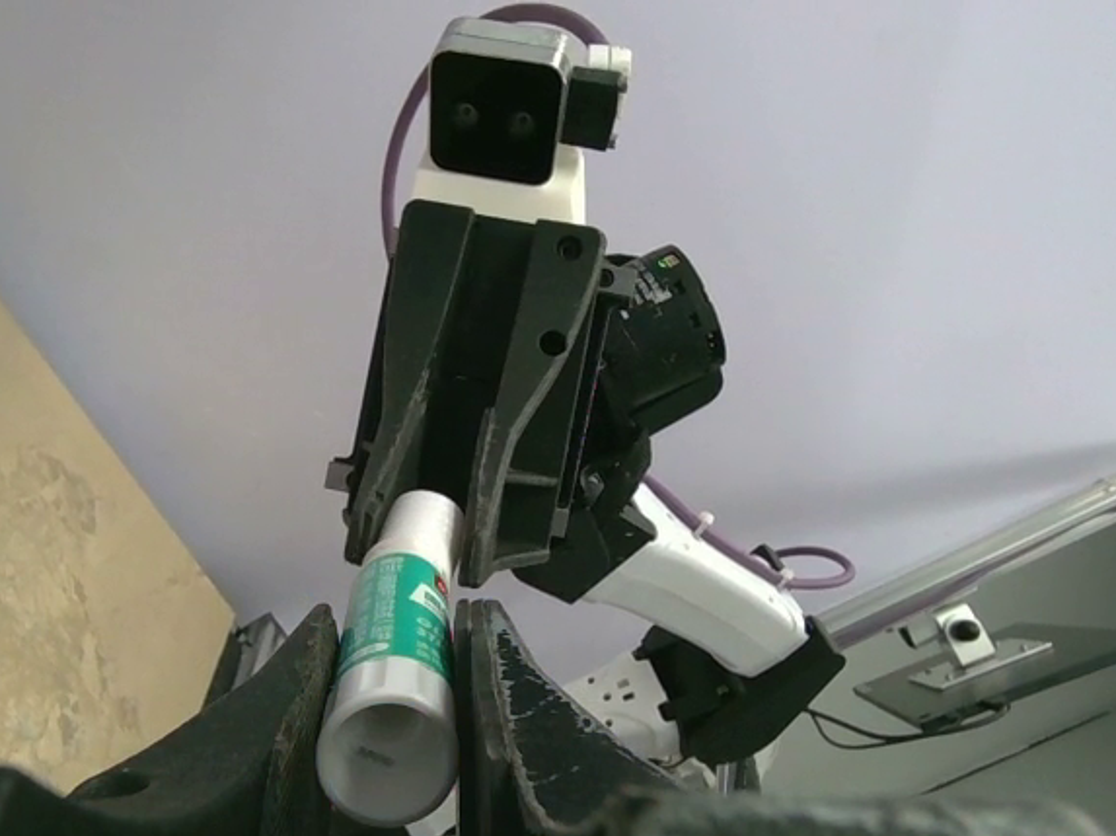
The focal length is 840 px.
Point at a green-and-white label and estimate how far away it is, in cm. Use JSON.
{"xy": [396, 608], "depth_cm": 12.6}
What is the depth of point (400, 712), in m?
0.10
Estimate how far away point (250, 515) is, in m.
0.83
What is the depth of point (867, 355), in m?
0.78
